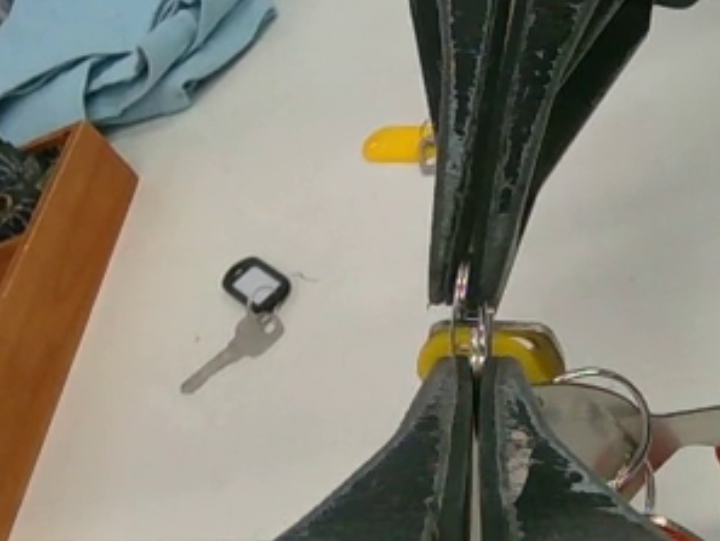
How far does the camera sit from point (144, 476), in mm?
About 409 mm from the camera.

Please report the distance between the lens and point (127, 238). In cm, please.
Point (127, 238) sits about 54.0 cm away.

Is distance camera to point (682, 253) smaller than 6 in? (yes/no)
No.

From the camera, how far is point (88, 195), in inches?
Roughly 21.0 in from the viewpoint.

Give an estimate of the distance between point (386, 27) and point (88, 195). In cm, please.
I get 19.0 cm.

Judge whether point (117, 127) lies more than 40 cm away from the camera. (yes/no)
Yes.

